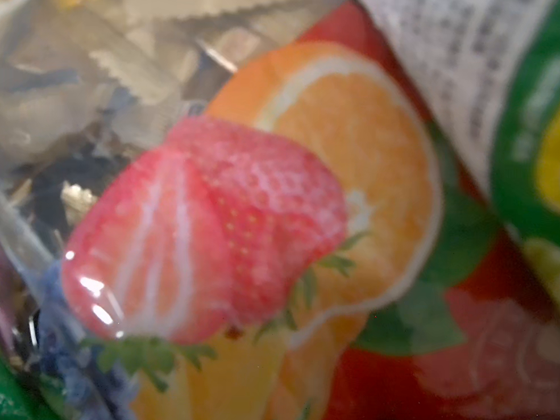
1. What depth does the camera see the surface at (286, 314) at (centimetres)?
6.4
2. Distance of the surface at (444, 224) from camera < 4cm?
No
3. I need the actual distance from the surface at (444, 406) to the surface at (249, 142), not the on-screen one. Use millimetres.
57
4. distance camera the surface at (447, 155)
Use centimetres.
7.2
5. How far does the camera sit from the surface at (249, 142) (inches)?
2.6
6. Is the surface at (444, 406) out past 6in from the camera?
No
